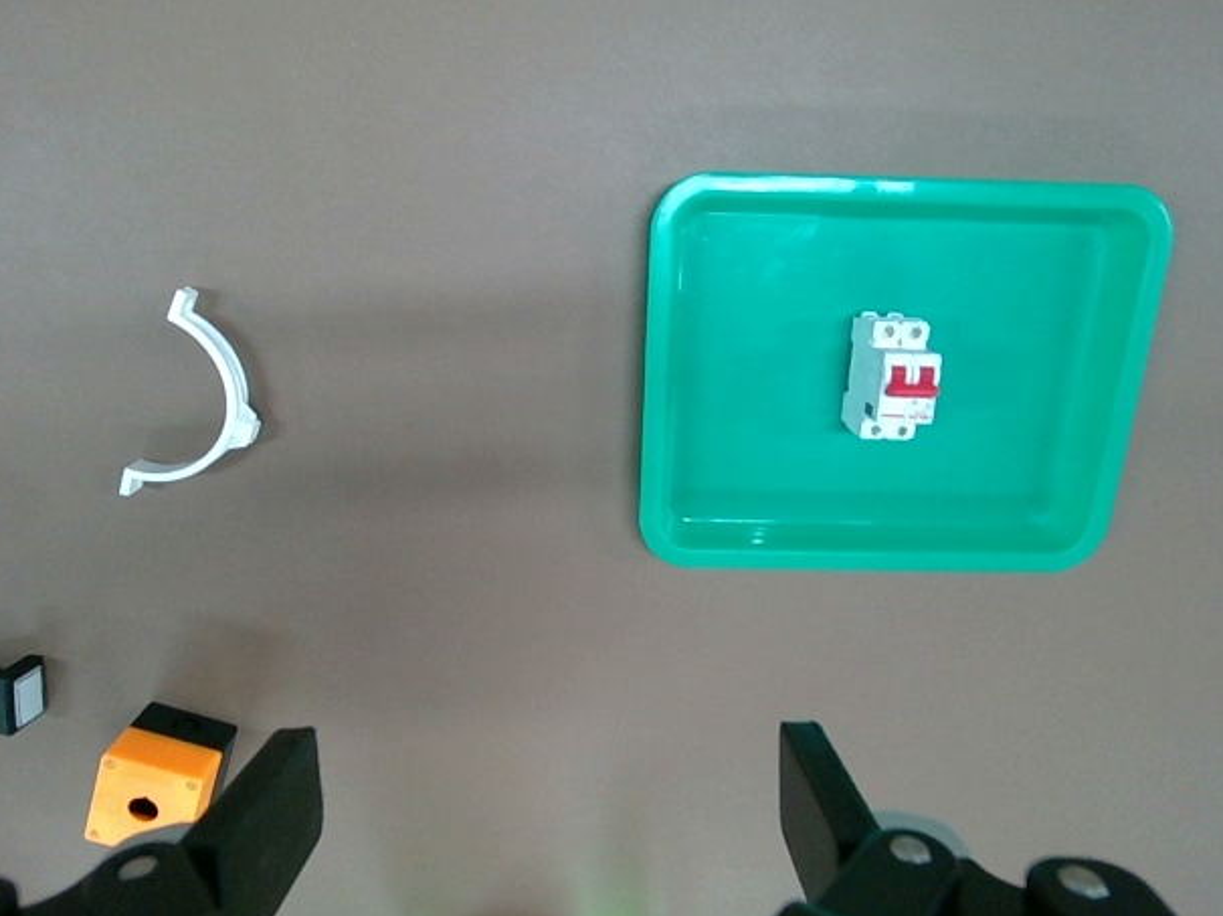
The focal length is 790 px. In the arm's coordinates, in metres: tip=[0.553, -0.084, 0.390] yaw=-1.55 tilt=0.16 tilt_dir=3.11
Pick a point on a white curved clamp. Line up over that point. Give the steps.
White curved clamp: pixel (239, 431)
Spot straight below the gripper: (583, 387)
Offset right in the picture ≈ -0.234 m
Offset up in the picture ≈ -0.022 m
Picture right, in the arm's axes = (cos(yaw), sin(yaw)) = (cos(-1.55), sin(-1.55)) = (0.021, -1.000)
Picture up, in the arm's axes = (-sin(yaw), cos(yaw)) = (1.000, 0.021)
Move = offset right × picture right + offset up × picture up = -0.234 × (0.021, -1.000) + (-0.022) × (1.000, 0.021) = (-0.027, 0.234) m
Goal = tip + move = (0.553, -0.084) + (-0.027, 0.234) = (0.526, 0.150) m
Length of the move = √((-0.027)² + 0.234²) = 0.236 m
Lined up already (within 0.02 m)? 0.236 ≥ 0.02, so no
